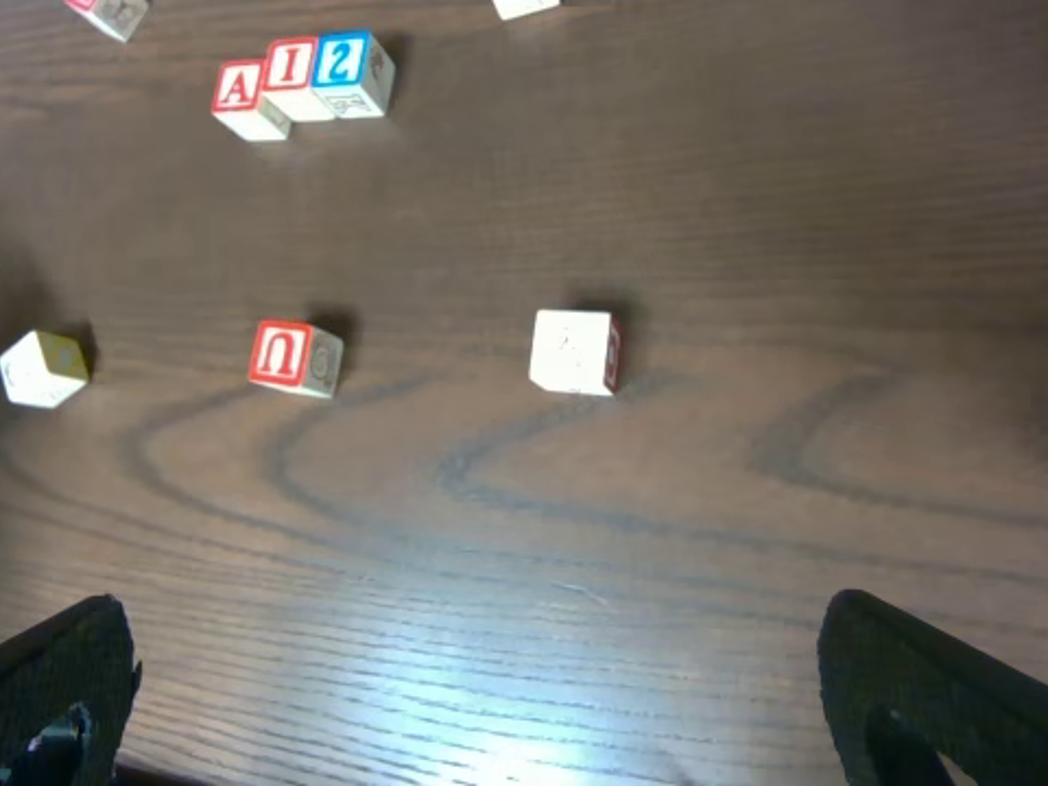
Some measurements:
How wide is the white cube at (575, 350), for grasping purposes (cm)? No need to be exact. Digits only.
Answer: 3
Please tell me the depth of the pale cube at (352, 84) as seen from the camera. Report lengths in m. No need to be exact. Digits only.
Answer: 0.34
